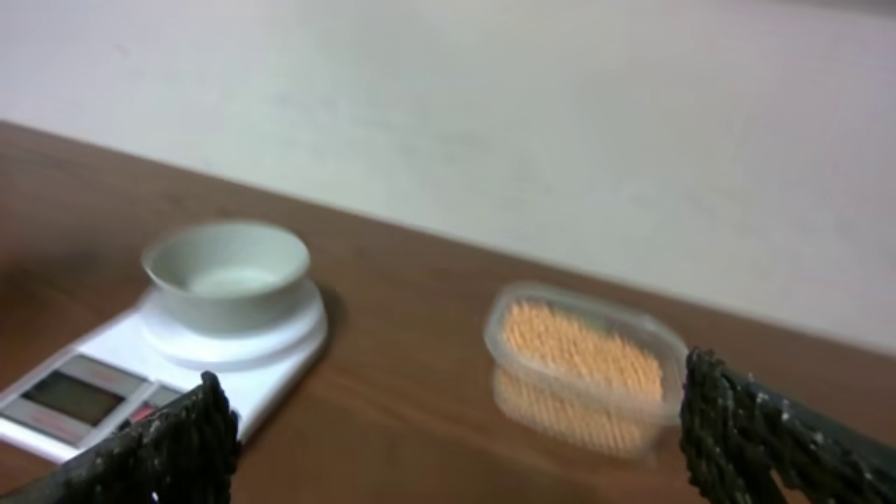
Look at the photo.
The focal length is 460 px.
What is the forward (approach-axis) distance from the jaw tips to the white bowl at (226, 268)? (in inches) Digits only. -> 11.7
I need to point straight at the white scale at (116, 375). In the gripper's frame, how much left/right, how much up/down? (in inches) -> left: 9.2 and down: 5.6
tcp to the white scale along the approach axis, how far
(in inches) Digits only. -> 7.0
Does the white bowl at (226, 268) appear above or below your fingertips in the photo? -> above
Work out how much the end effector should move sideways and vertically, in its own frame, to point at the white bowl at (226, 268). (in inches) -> left: 7.9 and down: 4.6
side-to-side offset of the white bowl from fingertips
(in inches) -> left: 7.9
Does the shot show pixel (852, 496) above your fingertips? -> no
